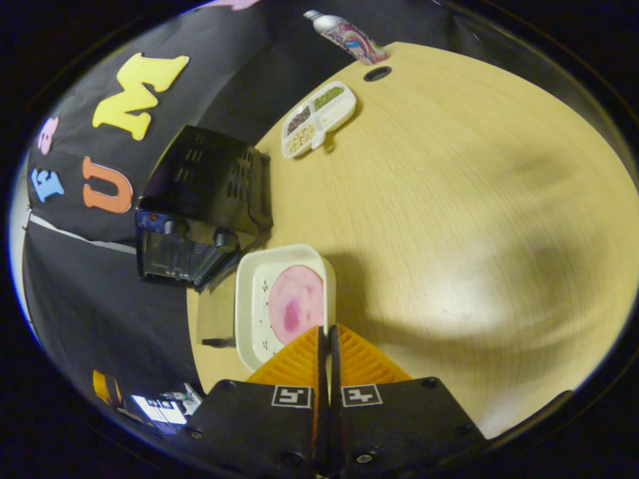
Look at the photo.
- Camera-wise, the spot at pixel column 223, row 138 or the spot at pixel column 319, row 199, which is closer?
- the spot at pixel column 319, row 199
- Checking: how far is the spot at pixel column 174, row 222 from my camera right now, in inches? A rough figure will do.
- 9 inches
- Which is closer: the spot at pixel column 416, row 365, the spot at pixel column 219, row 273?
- the spot at pixel column 416, row 365
